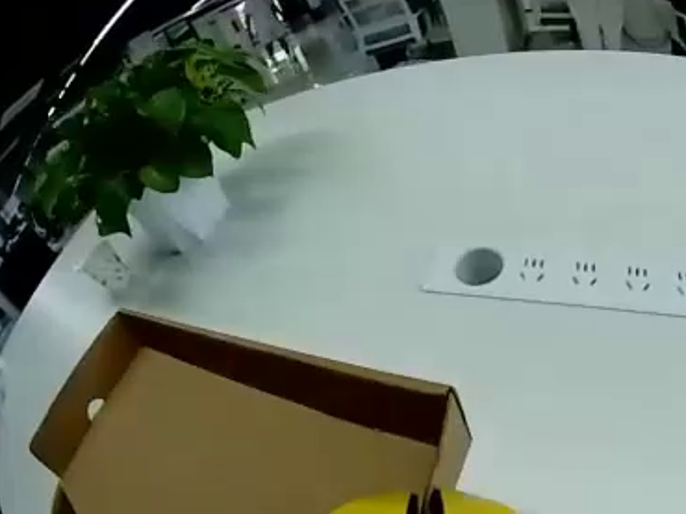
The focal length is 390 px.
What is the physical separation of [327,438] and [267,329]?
0.22 metres

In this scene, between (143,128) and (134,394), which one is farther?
(143,128)

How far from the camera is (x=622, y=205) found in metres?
0.29

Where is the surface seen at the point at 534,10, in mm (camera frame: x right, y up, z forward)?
(1218, 1812, 2136)

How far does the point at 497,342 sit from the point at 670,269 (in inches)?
6.01

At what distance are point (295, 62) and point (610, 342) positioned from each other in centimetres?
523.3

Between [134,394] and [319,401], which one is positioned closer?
[319,401]

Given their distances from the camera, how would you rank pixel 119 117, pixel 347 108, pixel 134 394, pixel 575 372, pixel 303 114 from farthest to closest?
pixel 303 114 → pixel 347 108 → pixel 119 117 → pixel 134 394 → pixel 575 372

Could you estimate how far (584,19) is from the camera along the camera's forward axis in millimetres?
1791

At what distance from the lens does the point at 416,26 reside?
2.60 meters

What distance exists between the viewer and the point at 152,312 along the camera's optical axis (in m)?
0.51

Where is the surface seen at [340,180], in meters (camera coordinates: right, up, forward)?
(-0.006, 0.101, 0.519)

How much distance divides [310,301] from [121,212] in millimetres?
261

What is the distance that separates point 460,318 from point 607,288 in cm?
11.6

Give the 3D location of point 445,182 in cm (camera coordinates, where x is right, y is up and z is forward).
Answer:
(11.0, 8.3, 41.6)

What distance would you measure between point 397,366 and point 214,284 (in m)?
0.29

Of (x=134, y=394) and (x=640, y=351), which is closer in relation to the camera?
(x=640, y=351)

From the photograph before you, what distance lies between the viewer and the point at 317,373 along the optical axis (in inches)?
6.13

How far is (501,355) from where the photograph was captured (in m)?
0.24

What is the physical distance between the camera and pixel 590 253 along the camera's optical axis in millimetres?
268

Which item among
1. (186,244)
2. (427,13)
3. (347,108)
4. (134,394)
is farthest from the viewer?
(427,13)

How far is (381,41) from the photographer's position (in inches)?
109.37

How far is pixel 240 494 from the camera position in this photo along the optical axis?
0.533ft
